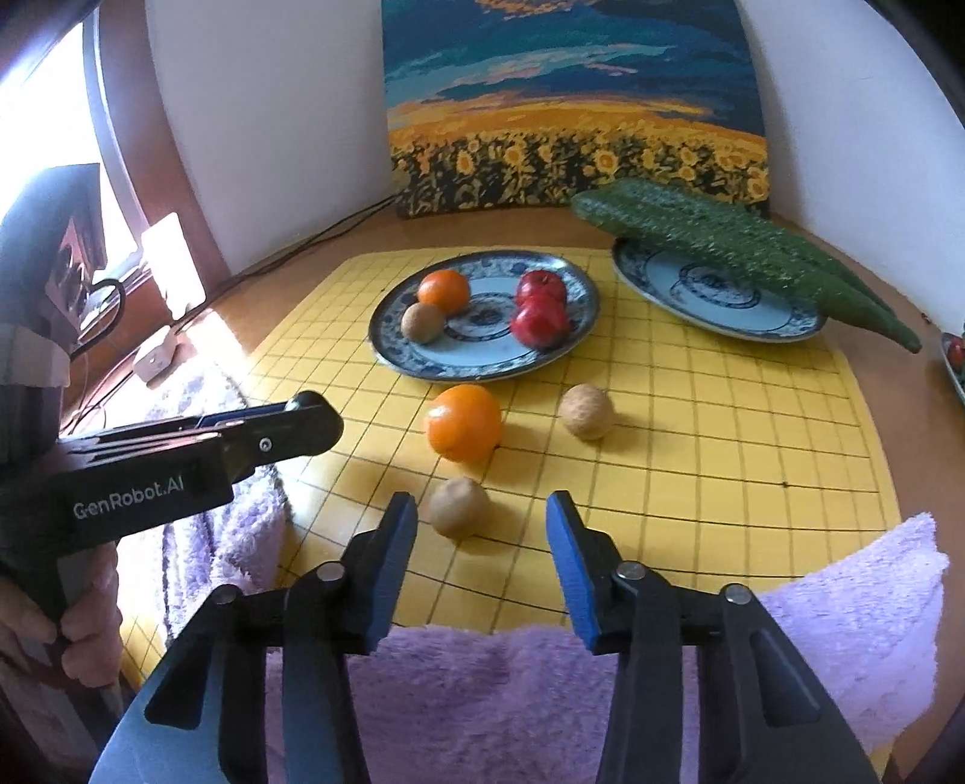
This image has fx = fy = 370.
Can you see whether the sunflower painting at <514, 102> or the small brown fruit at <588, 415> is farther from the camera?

the sunflower painting

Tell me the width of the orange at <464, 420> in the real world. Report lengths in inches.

1.3 in

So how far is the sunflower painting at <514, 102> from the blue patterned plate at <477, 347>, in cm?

35.6 cm

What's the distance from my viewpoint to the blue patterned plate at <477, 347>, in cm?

21.8 cm

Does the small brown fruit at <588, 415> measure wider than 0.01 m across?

yes

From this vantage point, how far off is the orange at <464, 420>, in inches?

5.9 in

